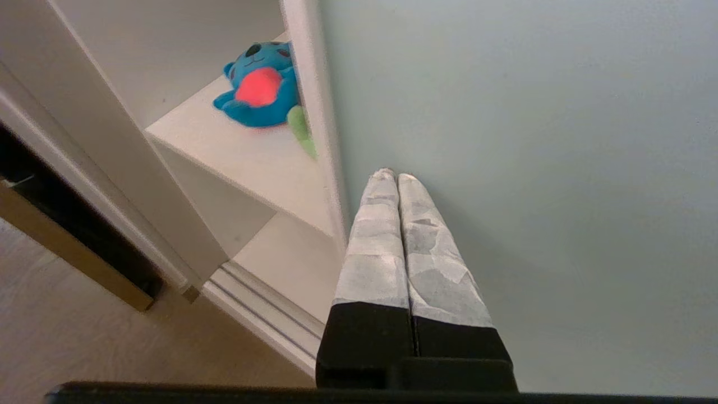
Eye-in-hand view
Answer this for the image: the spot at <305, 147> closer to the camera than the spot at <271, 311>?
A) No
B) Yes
B
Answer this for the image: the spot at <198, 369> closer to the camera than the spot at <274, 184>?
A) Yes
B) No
B
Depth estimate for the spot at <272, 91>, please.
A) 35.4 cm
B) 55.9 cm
B
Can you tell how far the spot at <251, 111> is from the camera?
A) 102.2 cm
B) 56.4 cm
B
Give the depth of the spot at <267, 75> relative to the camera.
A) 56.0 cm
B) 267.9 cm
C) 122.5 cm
A
